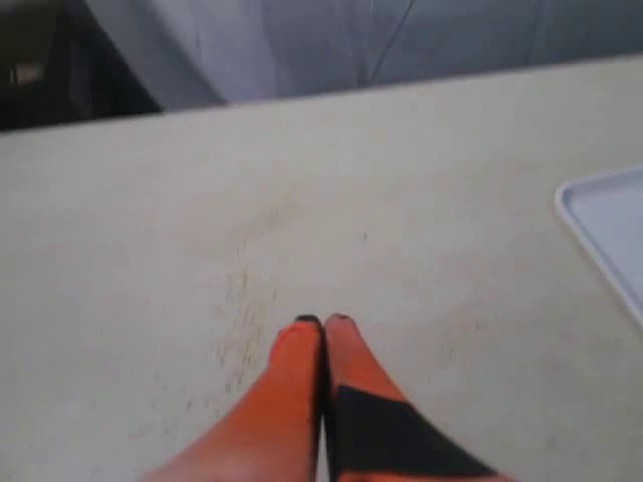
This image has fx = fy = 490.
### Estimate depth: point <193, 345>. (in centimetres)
41.9 cm

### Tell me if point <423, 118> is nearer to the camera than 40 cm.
No

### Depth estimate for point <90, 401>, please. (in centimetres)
39.5 cm

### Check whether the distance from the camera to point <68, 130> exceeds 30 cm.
Yes

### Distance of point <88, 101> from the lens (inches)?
33.3 in

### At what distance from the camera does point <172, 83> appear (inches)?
30.9 in

